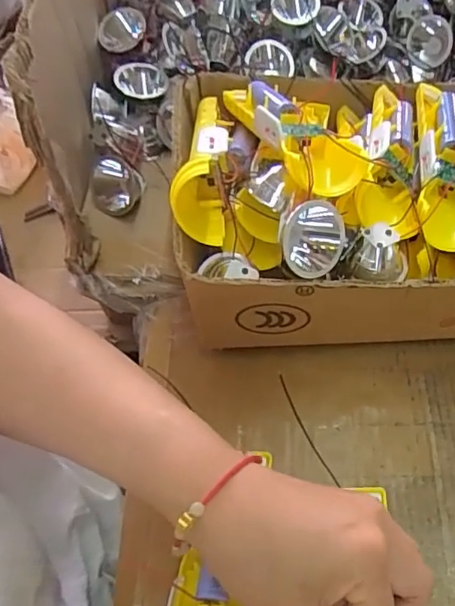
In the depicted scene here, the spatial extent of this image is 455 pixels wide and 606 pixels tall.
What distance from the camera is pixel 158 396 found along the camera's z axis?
0.267 meters

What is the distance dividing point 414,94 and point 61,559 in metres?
0.423

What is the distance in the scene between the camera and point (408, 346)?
37.4 cm

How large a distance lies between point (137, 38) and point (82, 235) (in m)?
0.198

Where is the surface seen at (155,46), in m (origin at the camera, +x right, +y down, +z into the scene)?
(-0.050, -0.219, 0.524)

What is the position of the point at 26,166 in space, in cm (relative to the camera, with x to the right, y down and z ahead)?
(-22.8, -15.9, 76.5)

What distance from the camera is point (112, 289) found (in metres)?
0.425

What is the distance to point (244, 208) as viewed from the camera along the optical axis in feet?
1.145

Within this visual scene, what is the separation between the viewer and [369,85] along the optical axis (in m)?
0.438

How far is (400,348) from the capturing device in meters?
0.374

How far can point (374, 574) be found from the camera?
200mm

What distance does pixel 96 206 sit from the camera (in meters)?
0.446

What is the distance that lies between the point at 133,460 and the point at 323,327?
15.8 centimetres

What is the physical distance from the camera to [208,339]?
364mm

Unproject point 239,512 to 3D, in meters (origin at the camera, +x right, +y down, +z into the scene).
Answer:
(0.007, 0.091, 0.222)
